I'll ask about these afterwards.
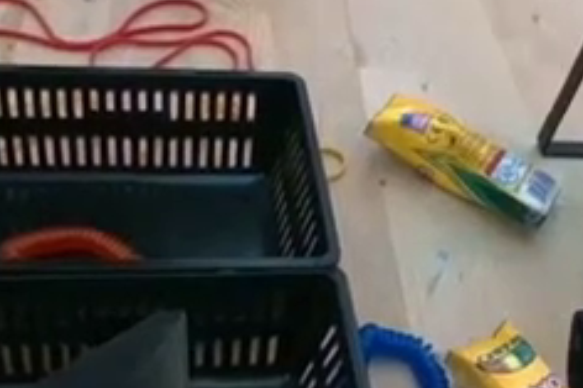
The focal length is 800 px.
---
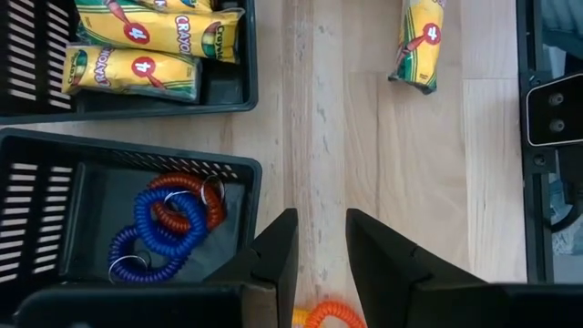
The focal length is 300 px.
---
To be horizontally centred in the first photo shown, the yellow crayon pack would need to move left.
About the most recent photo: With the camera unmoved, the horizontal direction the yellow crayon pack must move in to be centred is right.
